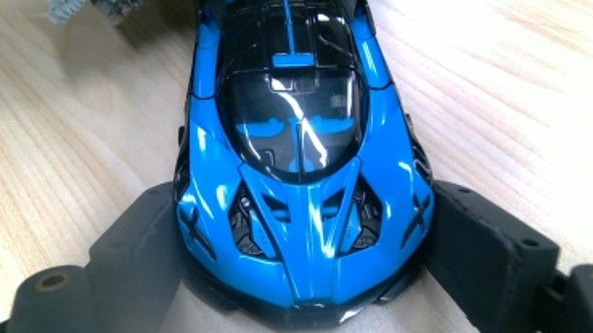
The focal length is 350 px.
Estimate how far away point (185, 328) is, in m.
0.094
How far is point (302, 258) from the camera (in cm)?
8.4
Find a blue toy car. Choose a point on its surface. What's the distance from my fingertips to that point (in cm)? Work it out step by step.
Where the fingertips would meet: at (300, 203), depth ≈ 11.2 cm
Blue toy car: at (304, 195), depth ≈ 8.5 cm
Forward = object depth - fingertip depth = 8.5 - 11.2 = -2.7 cm
Right of the fingertips ≈ -0.1 cm
Down from the fingertips ≈ -0.3 cm
Distance = √(forward² + right² + down²) = √((-2.7)² + (-0.1)² + (-0.3)²) = 2.7 cm
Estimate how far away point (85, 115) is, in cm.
13.3
